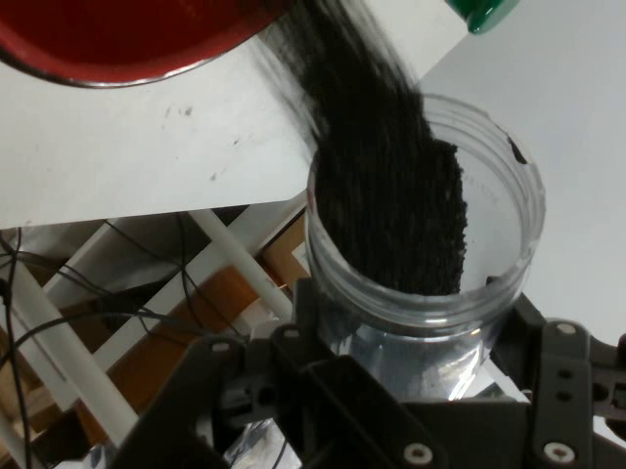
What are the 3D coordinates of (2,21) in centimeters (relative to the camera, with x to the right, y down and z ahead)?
(-7.4, -5.0, 14.1)

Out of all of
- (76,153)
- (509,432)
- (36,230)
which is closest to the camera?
(509,432)

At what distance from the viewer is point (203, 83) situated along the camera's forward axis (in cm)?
35.6

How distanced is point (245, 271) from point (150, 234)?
0.376 meters

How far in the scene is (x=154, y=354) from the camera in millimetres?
1231

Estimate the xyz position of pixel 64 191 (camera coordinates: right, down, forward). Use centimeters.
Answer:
(-14.5, -2.5, 34.6)

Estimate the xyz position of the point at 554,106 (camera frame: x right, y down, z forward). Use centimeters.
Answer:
(34.1, -18.1, 84.9)

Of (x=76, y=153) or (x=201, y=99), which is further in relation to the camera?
(x=201, y=99)

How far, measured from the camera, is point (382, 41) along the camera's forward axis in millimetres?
510

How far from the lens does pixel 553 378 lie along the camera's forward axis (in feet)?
0.379

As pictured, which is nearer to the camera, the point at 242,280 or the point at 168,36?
the point at 168,36

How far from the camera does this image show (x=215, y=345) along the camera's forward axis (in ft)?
0.457

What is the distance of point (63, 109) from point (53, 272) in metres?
1.229

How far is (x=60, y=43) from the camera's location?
166 mm

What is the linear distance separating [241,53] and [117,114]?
0.276 ft

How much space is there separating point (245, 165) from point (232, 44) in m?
0.308

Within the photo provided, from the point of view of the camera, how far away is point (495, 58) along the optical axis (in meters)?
0.869

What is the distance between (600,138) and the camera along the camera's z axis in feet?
2.734

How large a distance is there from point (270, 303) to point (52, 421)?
68.3 centimetres

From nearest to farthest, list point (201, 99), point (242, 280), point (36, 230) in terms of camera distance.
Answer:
point (201, 99), point (242, 280), point (36, 230)

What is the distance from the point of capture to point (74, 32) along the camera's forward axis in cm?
17.3

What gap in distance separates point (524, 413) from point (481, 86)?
83.6 cm

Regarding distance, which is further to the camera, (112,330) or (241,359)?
(112,330)
